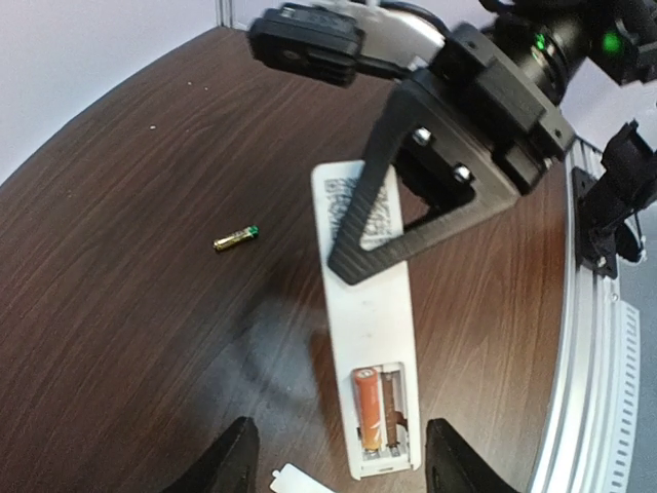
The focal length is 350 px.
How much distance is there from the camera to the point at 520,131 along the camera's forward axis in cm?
10.6

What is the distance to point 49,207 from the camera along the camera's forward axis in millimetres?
306

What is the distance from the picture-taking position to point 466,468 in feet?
0.207

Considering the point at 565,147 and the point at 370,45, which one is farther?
the point at 370,45

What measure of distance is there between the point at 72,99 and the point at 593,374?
795 mm

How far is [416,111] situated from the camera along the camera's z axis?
11.8cm

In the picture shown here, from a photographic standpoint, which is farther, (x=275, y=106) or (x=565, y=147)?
(x=275, y=106)

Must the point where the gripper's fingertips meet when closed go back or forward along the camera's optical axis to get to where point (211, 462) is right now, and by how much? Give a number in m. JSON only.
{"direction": "back", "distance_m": 0.027}

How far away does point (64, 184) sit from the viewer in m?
0.326

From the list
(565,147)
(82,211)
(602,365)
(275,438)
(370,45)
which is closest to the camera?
(565,147)

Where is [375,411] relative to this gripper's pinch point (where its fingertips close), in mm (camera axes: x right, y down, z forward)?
(16, 15, 48)

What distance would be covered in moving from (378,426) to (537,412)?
0.674 feet

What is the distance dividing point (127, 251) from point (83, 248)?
0.056 m

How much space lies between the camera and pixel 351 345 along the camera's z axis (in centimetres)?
14.2

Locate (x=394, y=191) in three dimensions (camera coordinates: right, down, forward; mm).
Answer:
(24, -27, 138)

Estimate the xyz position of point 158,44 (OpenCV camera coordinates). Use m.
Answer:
(-0.336, -0.399, 0.507)

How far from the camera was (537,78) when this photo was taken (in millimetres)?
125

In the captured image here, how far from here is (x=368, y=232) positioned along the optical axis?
0.460 feet

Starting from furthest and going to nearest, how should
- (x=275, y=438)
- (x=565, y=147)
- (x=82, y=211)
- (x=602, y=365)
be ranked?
(x=82, y=211) > (x=602, y=365) > (x=275, y=438) > (x=565, y=147)

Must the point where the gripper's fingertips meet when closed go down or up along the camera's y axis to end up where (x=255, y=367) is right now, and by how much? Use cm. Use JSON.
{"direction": "down", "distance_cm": 3.3}

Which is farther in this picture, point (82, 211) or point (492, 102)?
point (82, 211)

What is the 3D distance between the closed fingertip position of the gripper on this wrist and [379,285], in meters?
0.066

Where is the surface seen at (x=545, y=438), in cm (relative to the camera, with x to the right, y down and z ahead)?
(18.6, 16.2, 24.1)

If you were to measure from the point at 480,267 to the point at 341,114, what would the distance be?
0.266 m

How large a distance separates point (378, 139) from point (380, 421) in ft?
0.396

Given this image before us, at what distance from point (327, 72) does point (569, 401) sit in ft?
1.111

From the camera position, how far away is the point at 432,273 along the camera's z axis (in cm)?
31.9
